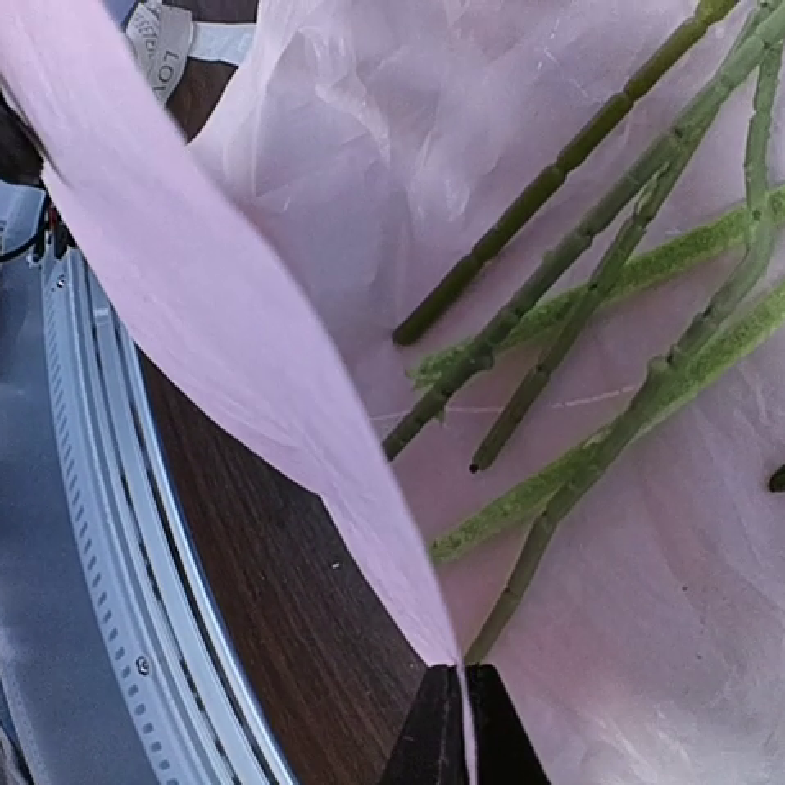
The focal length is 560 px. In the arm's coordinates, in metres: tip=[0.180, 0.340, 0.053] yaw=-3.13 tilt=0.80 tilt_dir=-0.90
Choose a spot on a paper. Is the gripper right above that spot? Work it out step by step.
Paper: pixel (713, 631)
Going straight down, the gripper lands at: (551, 637)
Gap right in the image ≈ 0.040 m
Gap up in the image ≈ 0.003 m
Image right, in the arm's axes = (cos(yaw), sin(yaw)) = (cos(-3.13), sin(-3.13)) = (-1.000, -0.012)
Image up, in the arm's axes = (-sin(yaw), cos(yaw)) = (0.012, -1.000)
Move = gap right × image right + gap up × image up = 0.040 × (-1.000, -0.012) + 0.003 × (0.012, -1.000) = (-0.040, -0.003) m
Goal = tip + move = (0.180, 0.340) + (-0.040, -0.003) = (0.140, 0.337) m
Distance to move = √((-0.040)² + (-0.003)²) = 0.040 m
Lined up (within 0.02 m)? 0.040 ≥ 0.02, so no
